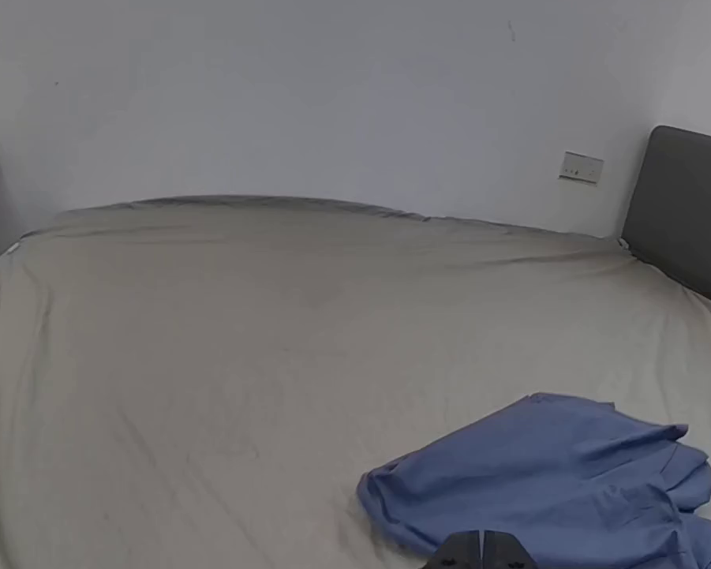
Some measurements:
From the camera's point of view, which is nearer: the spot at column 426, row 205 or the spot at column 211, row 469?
The spot at column 211, row 469
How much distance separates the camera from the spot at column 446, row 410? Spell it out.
Two feet
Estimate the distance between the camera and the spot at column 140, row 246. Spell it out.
Three feet
